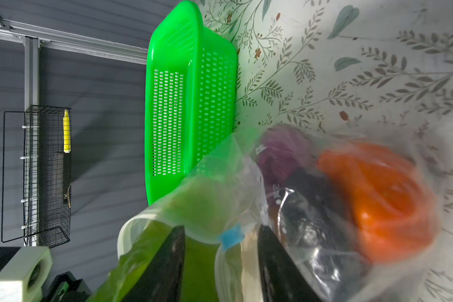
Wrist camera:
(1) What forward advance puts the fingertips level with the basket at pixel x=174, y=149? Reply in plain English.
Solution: Approximately 36.1 cm.
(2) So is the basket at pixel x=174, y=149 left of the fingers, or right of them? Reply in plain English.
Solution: Looks like left.
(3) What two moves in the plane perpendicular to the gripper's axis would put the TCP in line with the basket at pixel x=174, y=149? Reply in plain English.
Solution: You'd move 12.0 cm to the left and 18.3 cm down.
